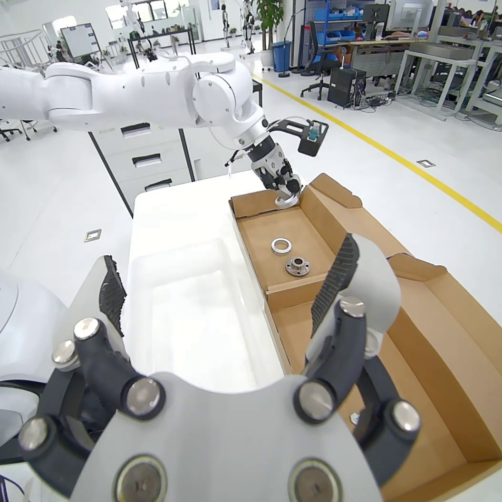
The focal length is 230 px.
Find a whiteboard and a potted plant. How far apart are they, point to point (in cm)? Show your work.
Whiteboard: at (77, 40), depth ≈ 409.0 cm
Potted plant: at (268, 18), depth ≈ 444.4 cm
Gap across the image ≈ 373.8 cm
Depth gap = 444.4 - 409.0 = 35.4 cm
Distance = sqrt(gap across the image^2 + depth gap^2) = sqrt(373.8^2 + 35.4^2) = 375.5 cm
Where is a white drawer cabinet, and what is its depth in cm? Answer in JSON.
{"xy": [149, 159], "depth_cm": 106.6}
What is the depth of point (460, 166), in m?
1.916
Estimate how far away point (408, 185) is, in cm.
180.5
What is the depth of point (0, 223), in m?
2.074
